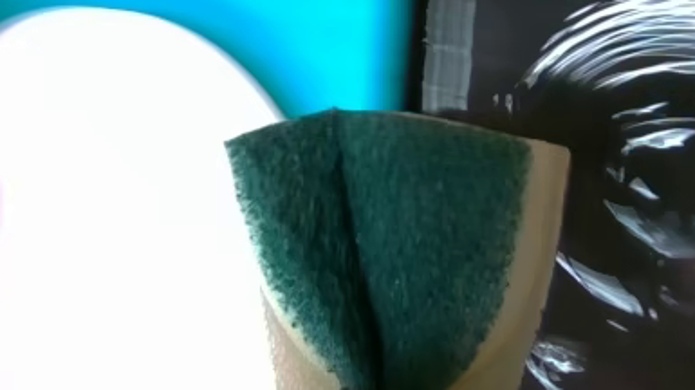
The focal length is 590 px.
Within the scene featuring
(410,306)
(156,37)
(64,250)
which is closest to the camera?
(410,306)

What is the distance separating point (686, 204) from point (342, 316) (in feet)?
0.448

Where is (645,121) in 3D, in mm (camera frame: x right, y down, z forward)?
(92, -23, 175)

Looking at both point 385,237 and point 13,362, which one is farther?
point 13,362

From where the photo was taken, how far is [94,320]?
250 millimetres

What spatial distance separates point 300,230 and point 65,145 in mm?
184

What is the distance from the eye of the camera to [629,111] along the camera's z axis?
0.576 feet

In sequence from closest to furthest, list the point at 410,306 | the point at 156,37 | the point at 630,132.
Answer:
1. the point at 410,306
2. the point at 630,132
3. the point at 156,37

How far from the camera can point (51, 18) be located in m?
0.236

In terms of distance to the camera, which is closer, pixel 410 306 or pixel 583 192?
pixel 410 306

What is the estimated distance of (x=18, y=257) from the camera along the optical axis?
256 mm

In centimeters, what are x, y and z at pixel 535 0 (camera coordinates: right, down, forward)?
(5.9, -6.1, 17.9)

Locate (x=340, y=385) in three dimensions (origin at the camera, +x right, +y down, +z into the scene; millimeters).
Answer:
(-1, 28, 86)

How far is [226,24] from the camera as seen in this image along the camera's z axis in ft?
0.702

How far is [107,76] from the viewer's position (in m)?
0.232

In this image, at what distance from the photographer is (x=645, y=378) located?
185 millimetres

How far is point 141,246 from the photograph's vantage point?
9.35 inches

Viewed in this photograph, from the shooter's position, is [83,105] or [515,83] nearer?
[515,83]

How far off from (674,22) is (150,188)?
0.191 meters

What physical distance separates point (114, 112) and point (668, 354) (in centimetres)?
21.7

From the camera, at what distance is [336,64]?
7.96 inches

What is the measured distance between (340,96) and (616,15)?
0.092m

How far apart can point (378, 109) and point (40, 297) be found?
6.63 inches
